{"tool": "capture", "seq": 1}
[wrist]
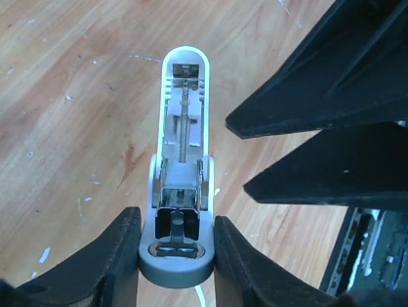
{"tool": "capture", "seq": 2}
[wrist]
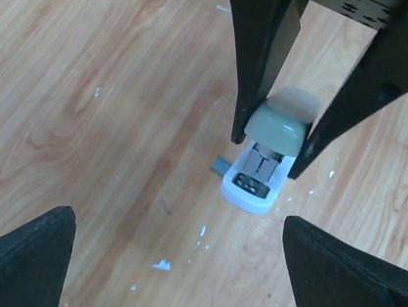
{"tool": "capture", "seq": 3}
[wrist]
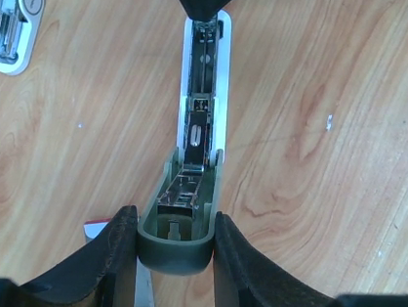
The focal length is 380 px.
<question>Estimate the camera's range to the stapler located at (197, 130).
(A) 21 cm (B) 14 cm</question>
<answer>(A) 21 cm</answer>
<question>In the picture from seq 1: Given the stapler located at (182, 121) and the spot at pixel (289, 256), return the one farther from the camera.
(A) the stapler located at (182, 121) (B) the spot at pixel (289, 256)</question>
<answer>(B) the spot at pixel (289, 256)</answer>
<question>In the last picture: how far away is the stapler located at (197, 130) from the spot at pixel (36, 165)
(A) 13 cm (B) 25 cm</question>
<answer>(A) 13 cm</answer>
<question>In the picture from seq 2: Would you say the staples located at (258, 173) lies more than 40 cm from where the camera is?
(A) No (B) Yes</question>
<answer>(A) No</answer>
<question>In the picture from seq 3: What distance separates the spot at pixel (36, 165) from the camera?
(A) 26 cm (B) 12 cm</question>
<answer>(A) 26 cm</answer>
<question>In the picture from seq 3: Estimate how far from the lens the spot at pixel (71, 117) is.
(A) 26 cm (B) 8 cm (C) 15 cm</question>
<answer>(A) 26 cm</answer>
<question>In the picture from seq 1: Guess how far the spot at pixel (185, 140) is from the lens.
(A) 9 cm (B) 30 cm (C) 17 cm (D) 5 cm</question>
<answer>(C) 17 cm</answer>
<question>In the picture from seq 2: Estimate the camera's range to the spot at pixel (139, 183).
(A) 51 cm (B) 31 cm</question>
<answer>(B) 31 cm</answer>
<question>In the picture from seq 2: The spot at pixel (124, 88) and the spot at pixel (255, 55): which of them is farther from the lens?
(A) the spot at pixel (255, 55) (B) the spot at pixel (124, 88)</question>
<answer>(B) the spot at pixel (124, 88)</answer>
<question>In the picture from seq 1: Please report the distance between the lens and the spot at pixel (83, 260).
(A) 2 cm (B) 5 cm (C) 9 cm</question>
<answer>(C) 9 cm</answer>
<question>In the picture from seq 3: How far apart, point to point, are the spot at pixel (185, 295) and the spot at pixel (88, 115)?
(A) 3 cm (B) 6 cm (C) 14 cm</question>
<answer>(C) 14 cm</answer>
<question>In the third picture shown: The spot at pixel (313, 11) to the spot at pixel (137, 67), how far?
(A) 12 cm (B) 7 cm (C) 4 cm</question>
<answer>(A) 12 cm</answer>
